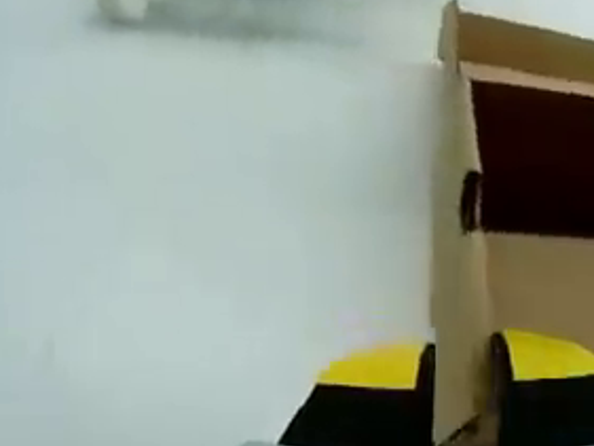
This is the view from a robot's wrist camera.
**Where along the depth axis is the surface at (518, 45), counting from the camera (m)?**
about 0.302 metres

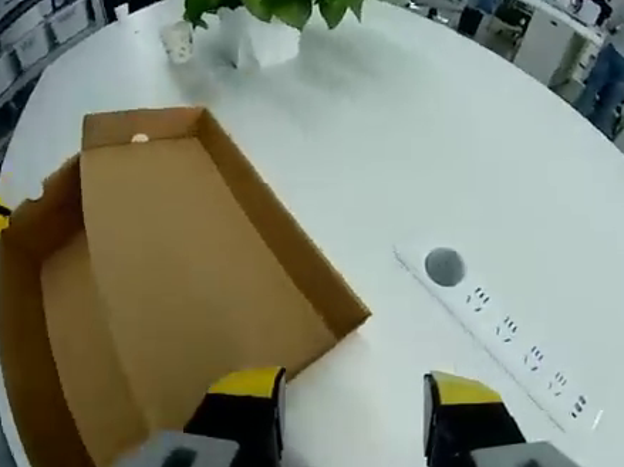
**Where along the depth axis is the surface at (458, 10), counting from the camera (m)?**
about 2.079 metres

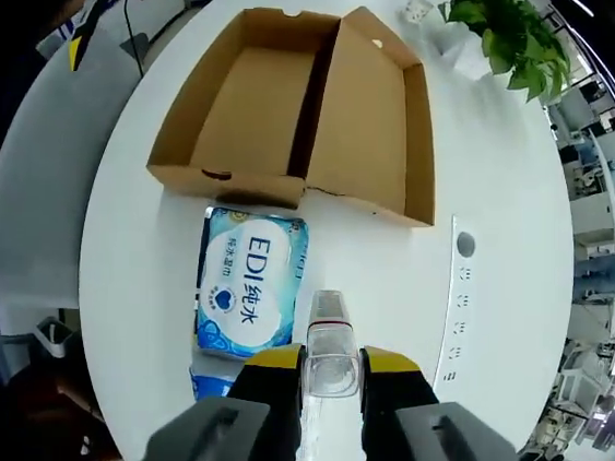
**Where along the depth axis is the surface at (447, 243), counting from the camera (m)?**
about 0.289 metres

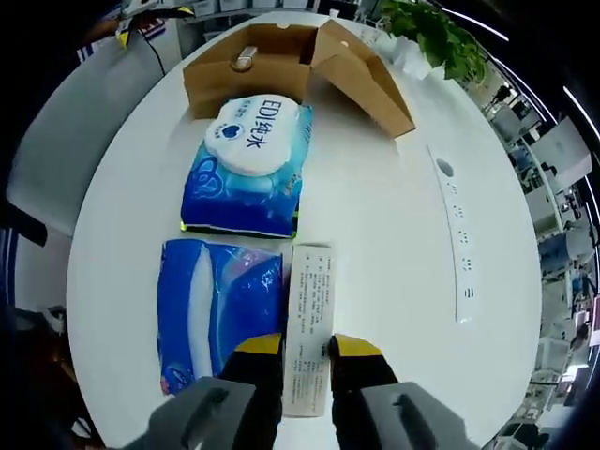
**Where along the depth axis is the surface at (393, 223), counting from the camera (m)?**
about 0.215 metres

